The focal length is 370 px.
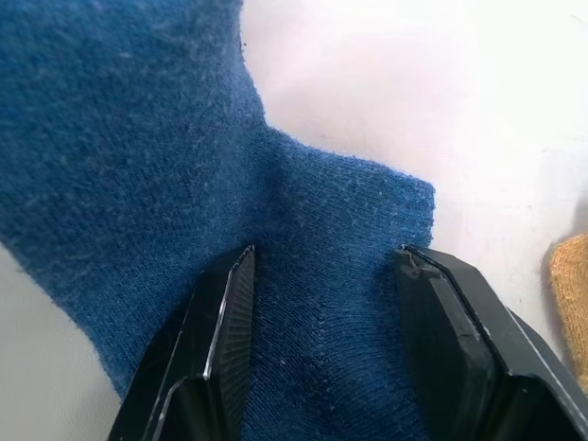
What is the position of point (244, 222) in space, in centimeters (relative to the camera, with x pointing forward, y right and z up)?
(9.7, -1.3, -0.1)

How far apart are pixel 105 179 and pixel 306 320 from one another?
55 mm

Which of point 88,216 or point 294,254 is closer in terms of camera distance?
point 88,216

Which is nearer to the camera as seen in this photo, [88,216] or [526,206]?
[88,216]

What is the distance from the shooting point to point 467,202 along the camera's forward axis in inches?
5.09

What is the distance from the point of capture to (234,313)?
0.239ft

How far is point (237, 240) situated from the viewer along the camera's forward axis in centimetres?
9.4

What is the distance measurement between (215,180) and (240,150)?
0.061 feet

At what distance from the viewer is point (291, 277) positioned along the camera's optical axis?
95 millimetres

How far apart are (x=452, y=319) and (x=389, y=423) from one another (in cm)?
3.3

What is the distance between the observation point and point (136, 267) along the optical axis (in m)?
0.072

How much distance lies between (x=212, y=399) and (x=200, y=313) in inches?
0.59

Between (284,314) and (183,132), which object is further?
(284,314)

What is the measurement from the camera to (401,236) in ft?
0.320

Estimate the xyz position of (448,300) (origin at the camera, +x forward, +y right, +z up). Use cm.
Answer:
(6.9, 2.9, -1.5)

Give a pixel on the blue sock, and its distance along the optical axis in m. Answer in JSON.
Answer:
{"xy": [135, 136], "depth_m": 0.061}

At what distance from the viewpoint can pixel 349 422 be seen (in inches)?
3.32

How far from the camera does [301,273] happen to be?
0.312 feet
